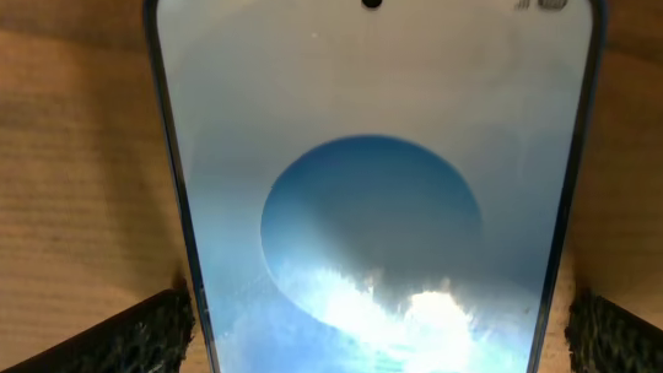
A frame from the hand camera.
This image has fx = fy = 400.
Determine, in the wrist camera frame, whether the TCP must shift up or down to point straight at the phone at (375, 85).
Up
